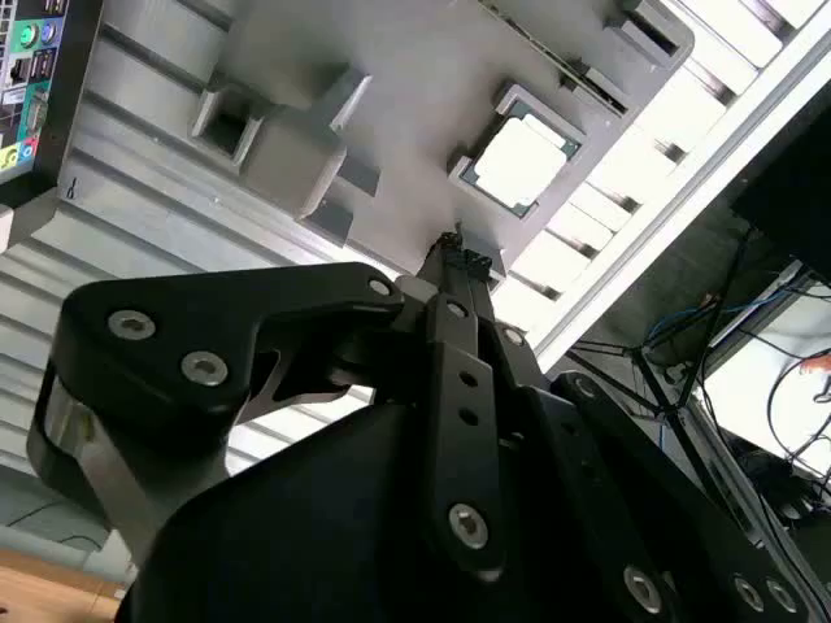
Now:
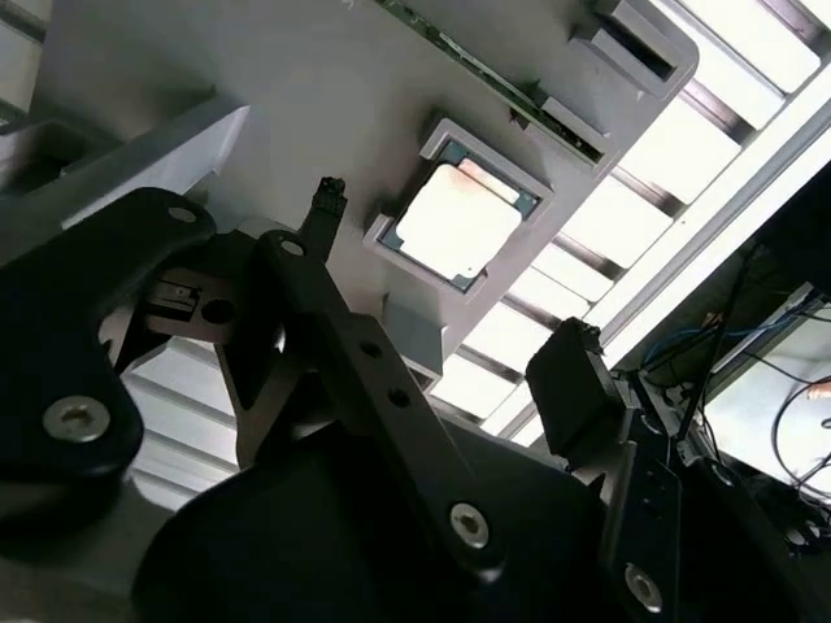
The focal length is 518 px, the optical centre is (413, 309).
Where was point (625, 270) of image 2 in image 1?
[639, 205]
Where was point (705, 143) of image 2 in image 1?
[700, 104]
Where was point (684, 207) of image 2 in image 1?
[684, 154]
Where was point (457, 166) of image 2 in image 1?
[522, 120]
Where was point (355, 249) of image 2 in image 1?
[440, 184]
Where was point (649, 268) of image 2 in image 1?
[658, 203]
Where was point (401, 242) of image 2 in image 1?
[477, 177]
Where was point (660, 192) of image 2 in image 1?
[667, 145]
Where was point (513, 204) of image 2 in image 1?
[561, 148]
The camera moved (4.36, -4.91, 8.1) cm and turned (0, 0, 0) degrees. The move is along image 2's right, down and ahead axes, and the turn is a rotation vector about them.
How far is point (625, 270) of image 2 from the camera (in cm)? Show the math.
Same point in image 1: (639, 205)
Lens distortion: small
With the camera's turn undone = (639, 205) rotated by (0, 0, 0) degrees = (639, 205)
Shift in y = 205 - 270 = -65 px
Pixels from centre = 205 - 309 = -104 px
Depth = (focal length * move down - pixels from centre * move ahead) / shift = (518 * (-4.91) - (-104) * 8.1) / (-65) = (-2543.38 - (-842.4)) / (-65) = -1700.98 / (-65) = 26.2 cm
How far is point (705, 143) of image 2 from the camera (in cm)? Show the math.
Same point in image 1: (700, 104)
Lens distortion: small
With the camera's turn undone = (700, 104) rotated by (0, 0, 0) degrees = (700, 104)
Shift in y = 104 - 143 = -39 px
Pixels from centre = 104 - 309 = -205 px
Depth = (focal length * move down - pixels from centre * move ahead) / shift = (518 * (-4.91) - (-205) * 8.1) / (-39) = (-2543.38 - (-1660.5)) / (-39) = -882.88 / (-39) = 22.6 cm
